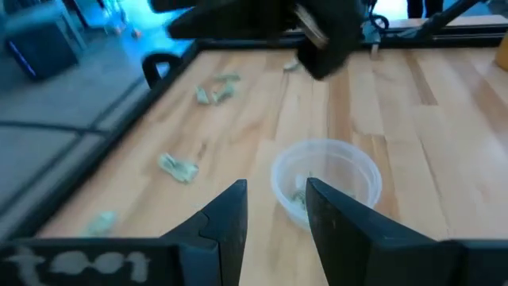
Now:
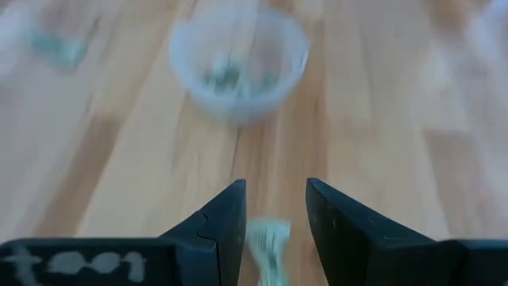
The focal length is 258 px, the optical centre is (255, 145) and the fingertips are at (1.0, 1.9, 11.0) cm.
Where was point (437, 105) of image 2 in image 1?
out of view
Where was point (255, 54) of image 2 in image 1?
[332, 171]
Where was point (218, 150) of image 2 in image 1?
[307, 258]
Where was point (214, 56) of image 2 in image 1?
[296, 175]
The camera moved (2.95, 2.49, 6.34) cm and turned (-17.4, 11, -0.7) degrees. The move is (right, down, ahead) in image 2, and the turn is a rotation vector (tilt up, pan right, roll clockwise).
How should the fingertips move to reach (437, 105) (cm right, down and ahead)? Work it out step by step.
Same point in image 1: out of view, so can't triangulate
Depth by eye ≈ 24.7 cm
Right of the camera ≈ 17.7 cm
Down from the camera ≈ -3.9 cm
From the fingertips = (right, down, depth) − fingertips = (17.7, -3.9, 24.7) − (1.0, 1.9, 11.0) = (16.7, -5.8, 13.7) cm
Would closing now pinch that exact spot? no
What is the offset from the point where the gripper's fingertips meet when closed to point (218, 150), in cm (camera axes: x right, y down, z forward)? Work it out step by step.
Same point in image 1: (307, 258)
Lens distortion: small
Without the rotation = (307, 258) rotated by (17.4, -11, 0.7) degrees = (254, 172)
Shift in x = 254 − 218 = 36 px
Pixels from centre = 254 − 255 = -1 px
Depth = (focal length × move right − pixels from centre × move ahead) / shift = (258 × 2.95 − (-1) × 6.34) / 36 = (761.1 − (-6.34)) / 36 = 767.44 / 36 = 21.3 cm
Right of the camera = (x − centre x) × depth / focal length = (218 − 255) × 21.3 / 258 = -3.1 cm
Down from the camera = (y − centre y) × depth / focal length = (150 − 145) × 21.3 / 258 = 0.4 cm
From the fingertips = (right, down, depth) − fingertips = (-3.1, 0.4, 21.3) − (1.0, 1.9, 11.0) = (-4.1, -1.5, 10.3) cm
Would closing now pinch that exact spot? no
